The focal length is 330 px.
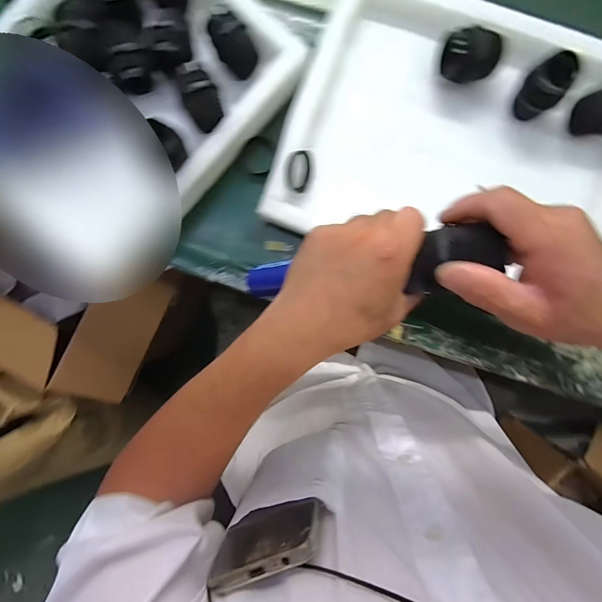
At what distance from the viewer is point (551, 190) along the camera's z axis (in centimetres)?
36.6

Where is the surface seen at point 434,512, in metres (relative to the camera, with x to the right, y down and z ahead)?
(0.092, 0.146, 0.231)

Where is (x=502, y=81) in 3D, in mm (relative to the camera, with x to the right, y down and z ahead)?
(217, -236, 359)

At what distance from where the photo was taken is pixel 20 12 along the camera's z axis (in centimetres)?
38.0

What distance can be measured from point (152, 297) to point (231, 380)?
50.8cm

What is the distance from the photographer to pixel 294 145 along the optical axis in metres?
0.36

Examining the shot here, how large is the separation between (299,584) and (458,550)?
9.9 cm

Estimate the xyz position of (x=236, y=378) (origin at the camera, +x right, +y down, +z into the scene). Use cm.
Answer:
(-4.6, 5.6, 24.0)

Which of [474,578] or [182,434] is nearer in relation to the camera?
[474,578]

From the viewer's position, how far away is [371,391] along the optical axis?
0.39 meters

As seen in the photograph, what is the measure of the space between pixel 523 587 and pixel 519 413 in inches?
44.05

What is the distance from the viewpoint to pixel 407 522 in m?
0.23

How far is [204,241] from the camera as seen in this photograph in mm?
408

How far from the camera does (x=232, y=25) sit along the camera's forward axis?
1.153ft

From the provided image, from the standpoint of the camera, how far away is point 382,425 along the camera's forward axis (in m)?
0.34

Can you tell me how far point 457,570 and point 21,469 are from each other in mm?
825

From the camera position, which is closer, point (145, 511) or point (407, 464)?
point (145, 511)

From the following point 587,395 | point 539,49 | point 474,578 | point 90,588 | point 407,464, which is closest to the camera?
point 474,578

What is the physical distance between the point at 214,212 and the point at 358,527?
0.35m

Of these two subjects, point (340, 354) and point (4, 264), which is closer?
point (340, 354)

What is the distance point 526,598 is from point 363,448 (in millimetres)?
150

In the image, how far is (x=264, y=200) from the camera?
0.36 meters

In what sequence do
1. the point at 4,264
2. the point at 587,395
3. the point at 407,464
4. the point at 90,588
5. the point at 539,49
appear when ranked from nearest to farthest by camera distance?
the point at 90,588 < the point at 407,464 < the point at 539,49 < the point at 587,395 < the point at 4,264
